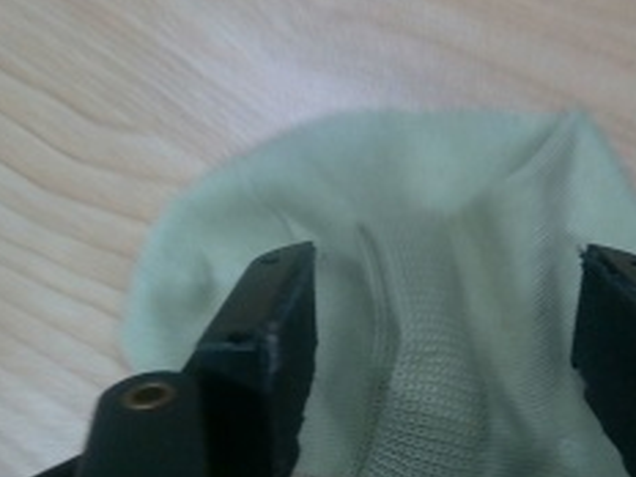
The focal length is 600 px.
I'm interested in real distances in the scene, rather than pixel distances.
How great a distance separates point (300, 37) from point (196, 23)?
0.03m

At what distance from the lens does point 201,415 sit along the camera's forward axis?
6.3 centimetres

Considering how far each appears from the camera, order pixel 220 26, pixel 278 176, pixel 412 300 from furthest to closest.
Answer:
pixel 220 26 → pixel 278 176 → pixel 412 300

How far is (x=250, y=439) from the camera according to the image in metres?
0.07

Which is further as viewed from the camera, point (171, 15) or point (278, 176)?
point (171, 15)

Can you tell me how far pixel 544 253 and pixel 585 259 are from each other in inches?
0.40

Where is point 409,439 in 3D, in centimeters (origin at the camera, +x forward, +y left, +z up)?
(8.8, -1.4, -3.1)

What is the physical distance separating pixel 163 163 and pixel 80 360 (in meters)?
0.04

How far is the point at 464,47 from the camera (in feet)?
0.45

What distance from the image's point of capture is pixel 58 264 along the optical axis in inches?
5.21

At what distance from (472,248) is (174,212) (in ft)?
0.21

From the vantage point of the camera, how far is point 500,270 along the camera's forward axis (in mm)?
97

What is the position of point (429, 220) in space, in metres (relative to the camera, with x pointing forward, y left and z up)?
(0.111, -0.021, 0.003)

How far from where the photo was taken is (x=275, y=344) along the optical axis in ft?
0.23

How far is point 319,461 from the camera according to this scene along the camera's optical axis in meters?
0.09

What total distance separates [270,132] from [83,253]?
0.05 metres

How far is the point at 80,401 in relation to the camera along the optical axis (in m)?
0.12

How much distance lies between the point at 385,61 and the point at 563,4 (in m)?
0.04

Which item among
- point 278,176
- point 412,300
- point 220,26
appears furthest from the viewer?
point 220,26

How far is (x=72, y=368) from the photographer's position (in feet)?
0.41

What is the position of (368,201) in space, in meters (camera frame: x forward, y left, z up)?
(0.113, -0.010, 0.007)

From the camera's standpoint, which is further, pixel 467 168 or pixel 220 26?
pixel 220 26

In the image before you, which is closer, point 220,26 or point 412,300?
point 412,300
